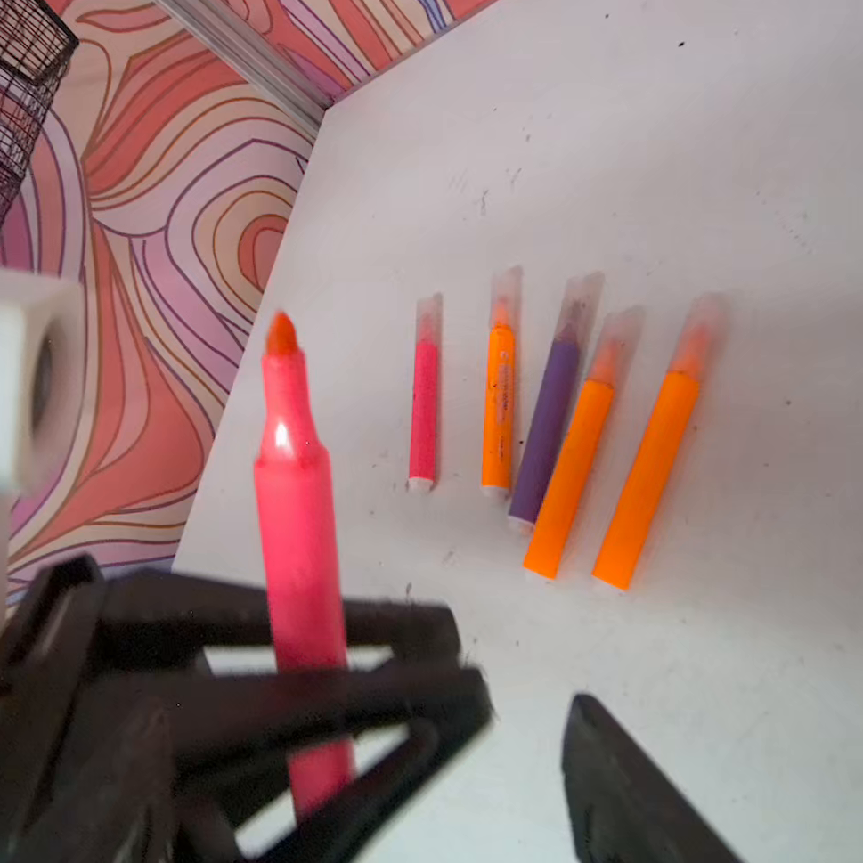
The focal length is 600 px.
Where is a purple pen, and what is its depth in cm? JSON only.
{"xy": [547, 424], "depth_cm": 31.6}
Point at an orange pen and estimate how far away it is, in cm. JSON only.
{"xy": [648, 476], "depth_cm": 26.6}
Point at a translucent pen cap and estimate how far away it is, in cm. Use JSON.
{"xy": [702, 331], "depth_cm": 27.8}
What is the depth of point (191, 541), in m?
0.592
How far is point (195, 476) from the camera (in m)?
0.688
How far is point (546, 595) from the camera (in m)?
0.293
